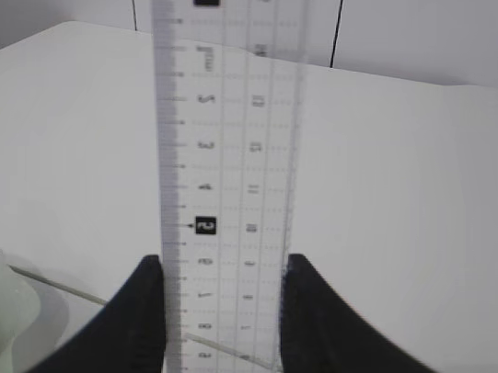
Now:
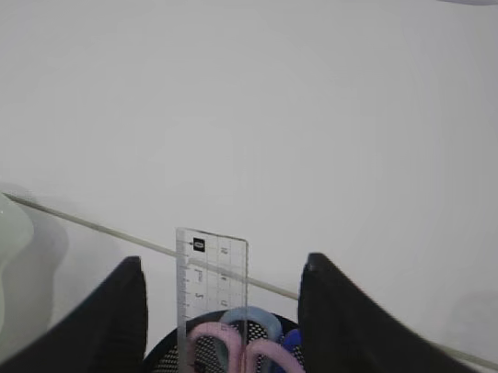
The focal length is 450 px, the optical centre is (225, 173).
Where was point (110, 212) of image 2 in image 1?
[110, 285]
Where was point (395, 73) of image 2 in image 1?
[375, 151]
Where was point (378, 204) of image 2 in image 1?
[360, 278]
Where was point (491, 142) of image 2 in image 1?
[463, 219]
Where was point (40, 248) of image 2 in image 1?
[42, 320]
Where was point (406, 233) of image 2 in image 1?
[386, 307]
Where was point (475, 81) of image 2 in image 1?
[448, 159]
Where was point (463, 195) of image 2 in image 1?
[438, 270]
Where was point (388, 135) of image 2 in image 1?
[369, 210]
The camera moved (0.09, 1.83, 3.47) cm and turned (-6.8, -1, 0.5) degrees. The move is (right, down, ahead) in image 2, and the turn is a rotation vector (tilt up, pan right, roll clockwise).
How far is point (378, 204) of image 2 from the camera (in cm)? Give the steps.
Match in image 1: (360, 278)
Lens distortion: small
With the camera's turn undone = (360, 278) rotated by (6.8, 1, -0.5) degrees = (366, 222)
Parallax in y = 222 - 204 = 18 px
Pixels from centre = 222 - 173 = 49 px
Depth = (focal length * move down - pixels from centre * move ahead) / parallax = (450 * 1.83 - 49 * 3.47) / 18 = (823.5 - 170.03) / 18 = 653.47 / 18 = 36.3 cm
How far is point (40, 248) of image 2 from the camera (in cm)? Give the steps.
Match in image 1: (42, 320)
Lens distortion: small
With the camera's turn undone = (42, 320) rotated by (6.8, 1, -0.5) degrees = (58, 264)
Parallax in x = 58 - 40 = 18 px
Pixels from centre = 58 - 225 = -167 px
Depth = (focal length * move right - pixels from centre * move ahead) / parallax = (450 * 0.09 - (-167) * 3.47) / 18 = (40.5 - (-579.49)) / 18 = 619.99 / 18 = 34.4 cm
